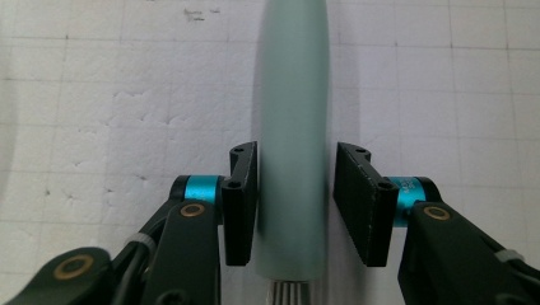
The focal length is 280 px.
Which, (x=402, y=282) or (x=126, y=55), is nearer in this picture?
(x=402, y=282)

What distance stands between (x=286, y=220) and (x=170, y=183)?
0.170ft

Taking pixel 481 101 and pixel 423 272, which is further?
pixel 481 101

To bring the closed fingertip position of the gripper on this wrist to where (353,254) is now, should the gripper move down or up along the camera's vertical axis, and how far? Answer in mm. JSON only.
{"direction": "down", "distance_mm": 32}

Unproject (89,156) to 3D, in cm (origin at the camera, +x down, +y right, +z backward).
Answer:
(0.2, -7.2, -11.0)

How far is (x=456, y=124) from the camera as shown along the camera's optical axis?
110 mm

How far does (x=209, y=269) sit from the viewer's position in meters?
0.049

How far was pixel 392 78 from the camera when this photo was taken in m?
0.114

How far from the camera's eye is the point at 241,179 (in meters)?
0.071

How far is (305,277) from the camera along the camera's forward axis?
0.264 ft

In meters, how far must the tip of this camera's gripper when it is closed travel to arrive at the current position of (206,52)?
0.061

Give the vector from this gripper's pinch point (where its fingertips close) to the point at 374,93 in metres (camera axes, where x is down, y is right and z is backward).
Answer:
(-0.031, 0.033, 0.000)

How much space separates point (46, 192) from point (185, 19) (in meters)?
0.090

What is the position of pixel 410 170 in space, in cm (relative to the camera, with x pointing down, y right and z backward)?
(0.8, 5.6, -10.8)

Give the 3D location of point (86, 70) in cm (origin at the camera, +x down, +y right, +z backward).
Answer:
(-3.4, -7.7, -11.6)

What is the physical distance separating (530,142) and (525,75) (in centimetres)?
2.8

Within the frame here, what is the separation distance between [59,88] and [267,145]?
9.5 cm

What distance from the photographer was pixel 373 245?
70mm

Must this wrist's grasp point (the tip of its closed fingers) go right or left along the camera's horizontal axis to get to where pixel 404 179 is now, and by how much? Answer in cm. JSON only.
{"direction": "right", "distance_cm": 2.7}

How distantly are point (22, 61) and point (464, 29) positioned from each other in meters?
0.189

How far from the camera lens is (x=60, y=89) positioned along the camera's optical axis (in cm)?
11.4

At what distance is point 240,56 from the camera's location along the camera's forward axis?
11.6cm

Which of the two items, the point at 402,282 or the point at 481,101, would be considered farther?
the point at 481,101

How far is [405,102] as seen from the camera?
0.367 feet

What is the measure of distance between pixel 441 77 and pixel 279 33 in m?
0.070
